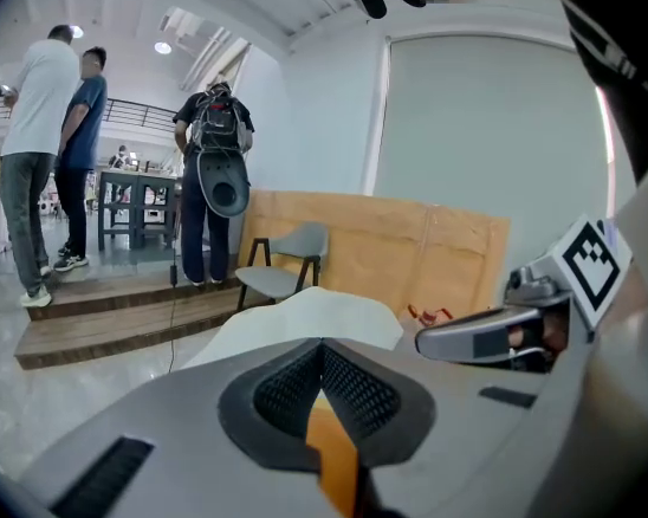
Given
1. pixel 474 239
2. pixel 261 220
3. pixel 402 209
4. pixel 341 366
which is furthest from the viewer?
pixel 261 220

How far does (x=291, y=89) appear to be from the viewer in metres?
1.325

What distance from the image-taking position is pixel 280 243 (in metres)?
1.255

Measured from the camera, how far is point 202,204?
1.060m

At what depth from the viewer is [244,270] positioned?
1043 mm

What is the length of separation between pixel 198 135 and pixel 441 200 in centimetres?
161.5

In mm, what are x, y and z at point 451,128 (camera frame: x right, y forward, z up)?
(841, 848, 835)

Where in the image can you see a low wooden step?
[116,312]

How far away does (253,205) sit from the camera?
1.635 meters

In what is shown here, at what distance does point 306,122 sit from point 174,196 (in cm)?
169.8

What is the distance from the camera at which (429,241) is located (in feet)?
2.815

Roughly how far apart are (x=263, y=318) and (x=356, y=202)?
2.792 feet

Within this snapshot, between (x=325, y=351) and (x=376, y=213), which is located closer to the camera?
(x=325, y=351)

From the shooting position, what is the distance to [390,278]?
996 mm

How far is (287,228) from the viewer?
1398 millimetres

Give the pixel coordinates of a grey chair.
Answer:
[286, 265]

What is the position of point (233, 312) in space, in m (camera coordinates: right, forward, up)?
(-0.643, 1.170, -0.393)

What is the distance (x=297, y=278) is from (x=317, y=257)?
249 millimetres

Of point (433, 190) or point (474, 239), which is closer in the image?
point (474, 239)
